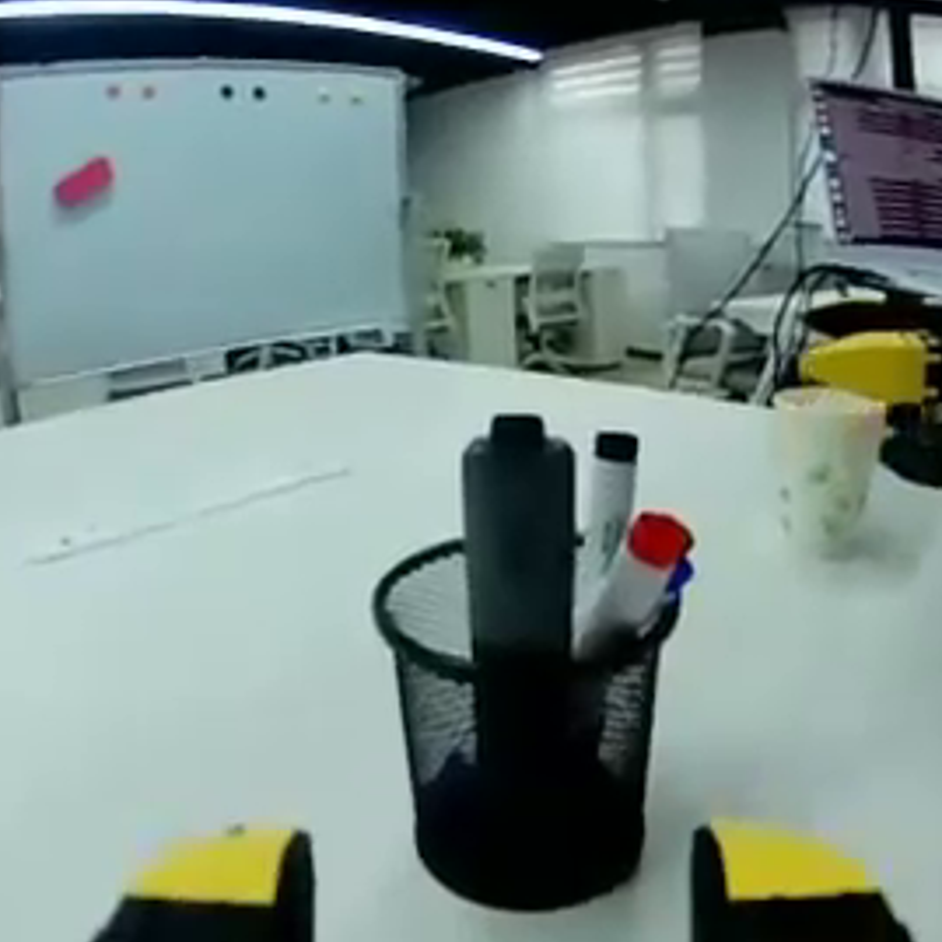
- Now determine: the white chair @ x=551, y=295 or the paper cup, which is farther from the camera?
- the white chair
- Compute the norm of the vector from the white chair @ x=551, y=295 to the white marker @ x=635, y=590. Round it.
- approximately 487 centimetres
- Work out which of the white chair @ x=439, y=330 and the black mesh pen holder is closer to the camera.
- the black mesh pen holder
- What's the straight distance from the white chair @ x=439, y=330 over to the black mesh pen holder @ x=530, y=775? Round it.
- approximately 419 centimetres
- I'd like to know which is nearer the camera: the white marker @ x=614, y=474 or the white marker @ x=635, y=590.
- the white marker @ x=635, y=590
